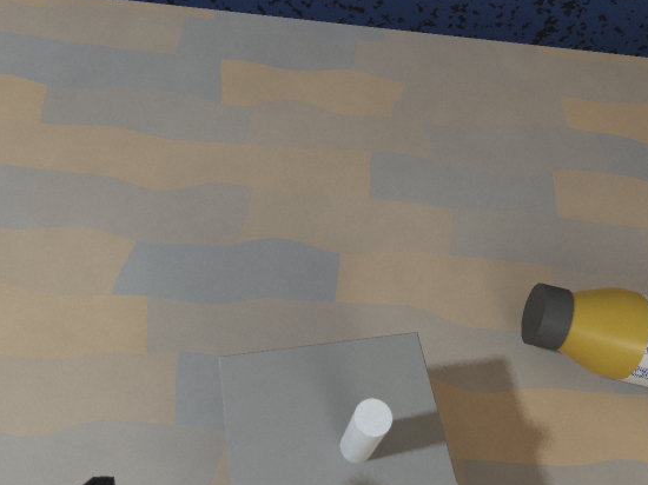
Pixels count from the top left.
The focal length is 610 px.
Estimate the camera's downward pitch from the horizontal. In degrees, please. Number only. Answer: 57
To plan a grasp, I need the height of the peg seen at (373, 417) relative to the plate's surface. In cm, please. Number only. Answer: 3.4
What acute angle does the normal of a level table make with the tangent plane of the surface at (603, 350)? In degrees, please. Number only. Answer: 30
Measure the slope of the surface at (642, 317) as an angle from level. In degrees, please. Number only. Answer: 3
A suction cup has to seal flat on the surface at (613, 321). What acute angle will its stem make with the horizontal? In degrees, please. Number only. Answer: 63
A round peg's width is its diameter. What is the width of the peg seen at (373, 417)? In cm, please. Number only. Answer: 1.1
